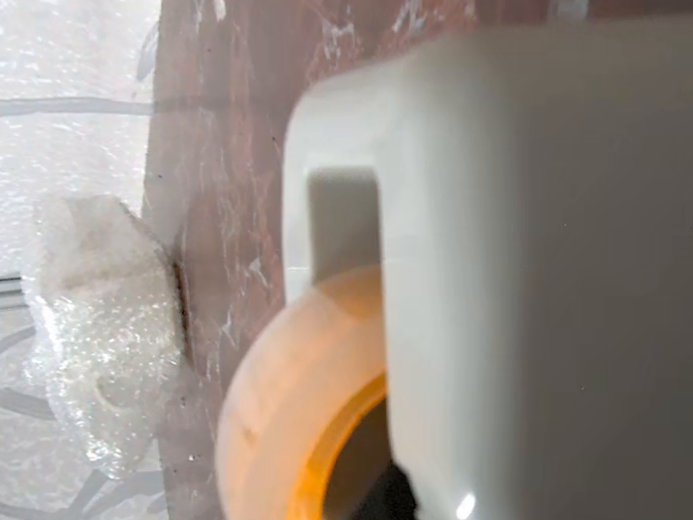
Tell me the distance from the viewpoint to the point at 628,365.
=> roughly 6 centimetres
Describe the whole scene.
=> A large, smooth, pale grey-white object with a rectangular recess fills the right side, with part of an orange ring that looks like a roll of tape beside it. Behind them is a reddish-brown surface with pale marble-like veins. On the left, a crumpled, shiny, clear plastic-like bundle lies against a light background with grey markings.
Next: the surface at 162,168 or the tape roll at 291,414, which is closer to the camera?
=> the tape roll at 291,414
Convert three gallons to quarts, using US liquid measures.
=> Three US gallons equal 12 quarts.
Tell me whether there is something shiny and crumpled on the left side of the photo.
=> Yes, there is a shiny, crumpled, clear plastic-like bundle on the left.
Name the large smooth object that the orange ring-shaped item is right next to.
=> A pale grey-white rounded object
